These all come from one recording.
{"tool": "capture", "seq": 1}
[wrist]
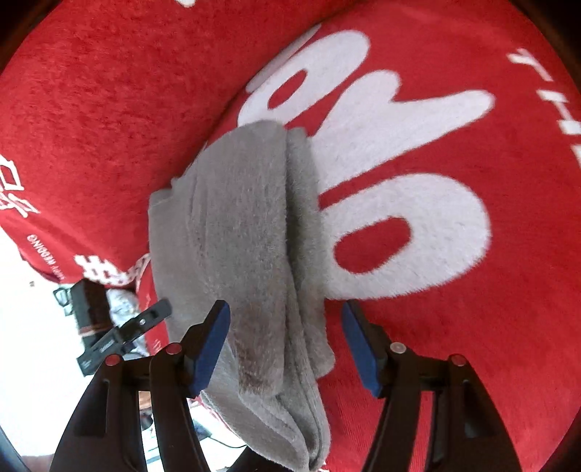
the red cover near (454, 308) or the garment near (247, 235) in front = the red cover
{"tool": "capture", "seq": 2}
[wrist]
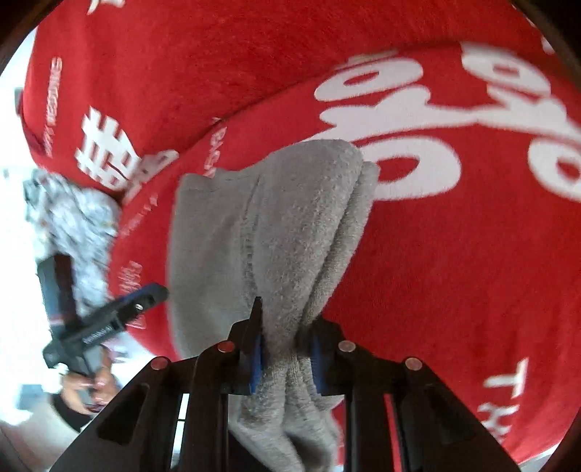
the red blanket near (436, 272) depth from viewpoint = 0.140 m
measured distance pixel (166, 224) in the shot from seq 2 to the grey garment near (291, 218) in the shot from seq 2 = 0.388 m
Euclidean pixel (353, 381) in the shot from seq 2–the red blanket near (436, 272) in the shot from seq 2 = 0.123 m
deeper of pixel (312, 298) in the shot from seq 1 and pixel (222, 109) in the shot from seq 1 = pixel (222, 109) in the shot from seq 1
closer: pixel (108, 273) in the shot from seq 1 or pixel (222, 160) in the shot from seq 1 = pixel (222, 160) in the shot from seq 1
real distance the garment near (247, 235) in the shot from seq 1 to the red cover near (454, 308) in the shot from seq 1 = 0.113 m
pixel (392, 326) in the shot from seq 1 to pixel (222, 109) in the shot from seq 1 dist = 0.242 m
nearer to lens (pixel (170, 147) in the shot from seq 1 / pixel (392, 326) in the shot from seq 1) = pixel (392, 326) in the shot from seq 1
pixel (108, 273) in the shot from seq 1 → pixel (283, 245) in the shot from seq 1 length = 0.780 m
